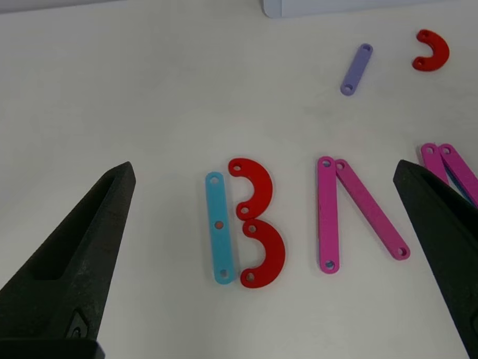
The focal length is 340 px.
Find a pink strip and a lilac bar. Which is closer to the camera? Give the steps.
Pink strip: pixel (393, 241), depth ≈ 35.4 cm
Lilac bar: pixel (360, 59), depth ≈ 44.5 cm
Depths: 35.4 < 44.5
Answer: pink strip
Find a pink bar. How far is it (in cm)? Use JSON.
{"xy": [467, 180], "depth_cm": 37.6}
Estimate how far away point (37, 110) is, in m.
0.413
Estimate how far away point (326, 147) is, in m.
0.400
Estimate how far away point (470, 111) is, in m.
0.423
